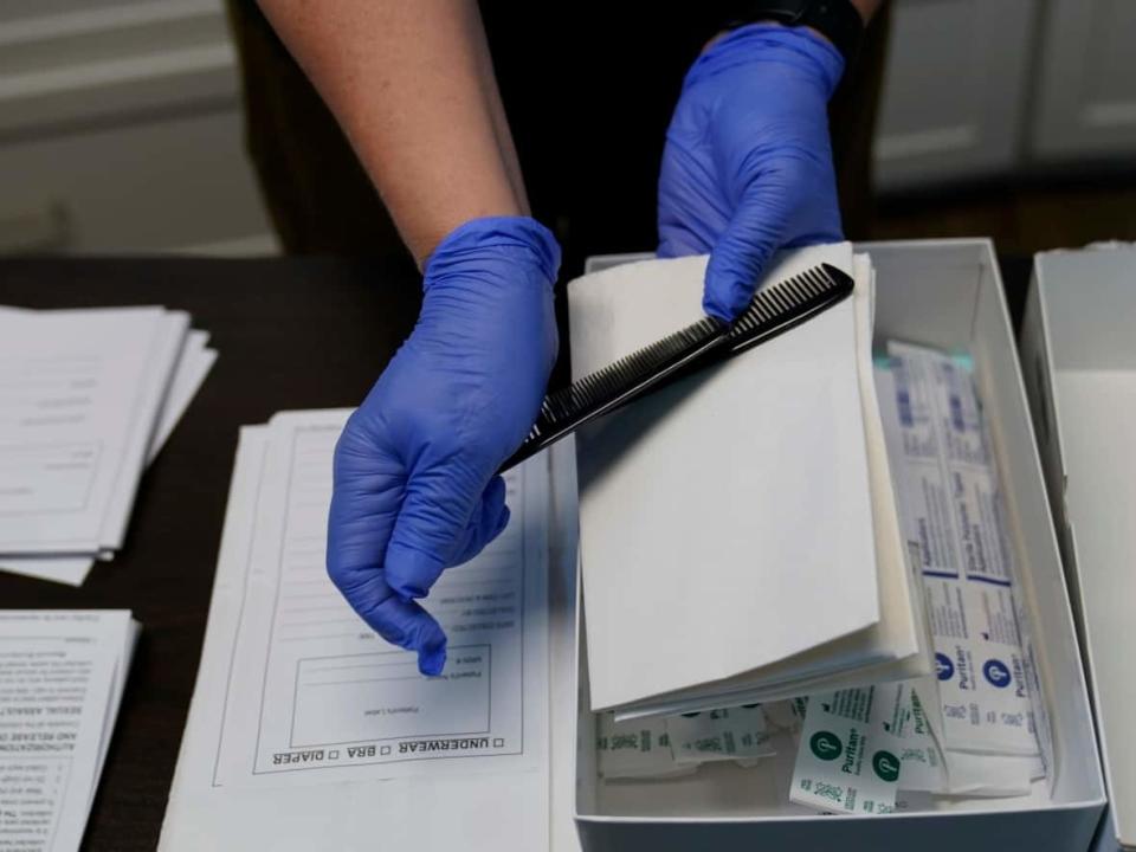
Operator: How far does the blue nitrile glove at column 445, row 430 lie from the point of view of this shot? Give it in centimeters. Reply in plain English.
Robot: Around 75.8 centimeters.
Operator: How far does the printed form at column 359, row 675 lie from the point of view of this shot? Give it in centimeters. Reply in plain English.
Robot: Around 83.3 centimeters.
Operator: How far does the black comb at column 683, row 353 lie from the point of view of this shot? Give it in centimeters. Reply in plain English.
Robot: Around 77.3 centimeters.
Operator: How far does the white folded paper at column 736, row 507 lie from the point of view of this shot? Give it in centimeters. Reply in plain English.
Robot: Around 73.3 centimeters.
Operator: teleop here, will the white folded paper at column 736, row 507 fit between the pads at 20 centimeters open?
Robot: Yes
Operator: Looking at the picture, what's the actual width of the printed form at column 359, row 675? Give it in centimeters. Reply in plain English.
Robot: Around 14.9 centimeters, I'd say.
